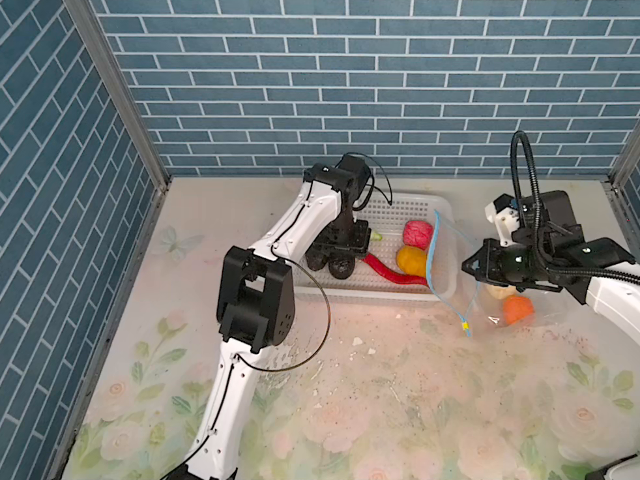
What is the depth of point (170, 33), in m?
0.964
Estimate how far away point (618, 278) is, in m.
0.562
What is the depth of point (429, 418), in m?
0.859
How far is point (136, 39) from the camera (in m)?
0.973
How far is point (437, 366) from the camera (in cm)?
91.8
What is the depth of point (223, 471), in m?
0.653
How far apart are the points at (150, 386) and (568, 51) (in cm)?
105.9
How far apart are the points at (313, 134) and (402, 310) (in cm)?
47.8
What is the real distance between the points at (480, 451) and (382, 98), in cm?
73.9
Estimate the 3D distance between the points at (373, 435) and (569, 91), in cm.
83.2
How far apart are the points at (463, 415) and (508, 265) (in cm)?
31.6
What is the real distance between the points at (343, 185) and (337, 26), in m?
0.381
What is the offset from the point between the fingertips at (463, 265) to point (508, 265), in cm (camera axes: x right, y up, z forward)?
4.7, 1.1, -11.4
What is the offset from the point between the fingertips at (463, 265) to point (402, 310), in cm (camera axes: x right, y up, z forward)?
-9.6, -10.7, 15.6
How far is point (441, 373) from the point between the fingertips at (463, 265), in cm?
22.4
